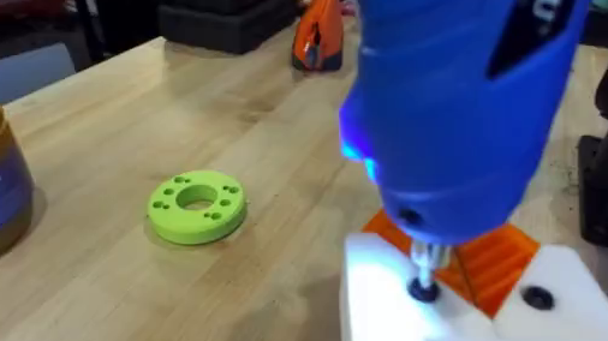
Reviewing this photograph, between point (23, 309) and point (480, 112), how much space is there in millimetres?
363

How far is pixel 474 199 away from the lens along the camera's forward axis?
11.9 centimetres

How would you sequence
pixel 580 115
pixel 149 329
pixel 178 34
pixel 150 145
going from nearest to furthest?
pixel 149 329 < pixel 150 145 < pixel 580 115 < pixel 178 34

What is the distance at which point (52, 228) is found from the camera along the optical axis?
1.338 feet

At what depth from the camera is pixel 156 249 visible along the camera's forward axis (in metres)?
0.387

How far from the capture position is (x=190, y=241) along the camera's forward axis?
0.384 m

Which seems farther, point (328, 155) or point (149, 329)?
point (328, 155)

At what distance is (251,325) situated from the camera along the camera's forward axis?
0.324 metres

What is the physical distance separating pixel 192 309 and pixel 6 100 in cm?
130.6

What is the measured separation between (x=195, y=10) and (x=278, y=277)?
21.21 inches

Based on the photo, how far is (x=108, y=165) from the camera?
1.606 feet

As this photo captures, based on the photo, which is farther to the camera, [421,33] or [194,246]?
[194,246]

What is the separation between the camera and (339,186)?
46.1cm

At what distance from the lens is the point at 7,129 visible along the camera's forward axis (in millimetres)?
367

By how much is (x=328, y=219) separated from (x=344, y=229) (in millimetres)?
20

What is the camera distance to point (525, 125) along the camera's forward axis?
10.7 cm

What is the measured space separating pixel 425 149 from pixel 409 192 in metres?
0.016

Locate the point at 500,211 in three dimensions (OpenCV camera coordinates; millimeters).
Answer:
(57, 12, 124)

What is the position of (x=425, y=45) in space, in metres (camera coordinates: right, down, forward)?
(0.028, -0.029, 0.101)

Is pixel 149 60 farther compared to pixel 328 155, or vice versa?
pixel 149 60

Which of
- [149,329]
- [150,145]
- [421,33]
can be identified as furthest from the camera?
[150,145]

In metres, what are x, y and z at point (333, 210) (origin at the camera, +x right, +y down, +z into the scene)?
(0.029, 0.040, 0.430)
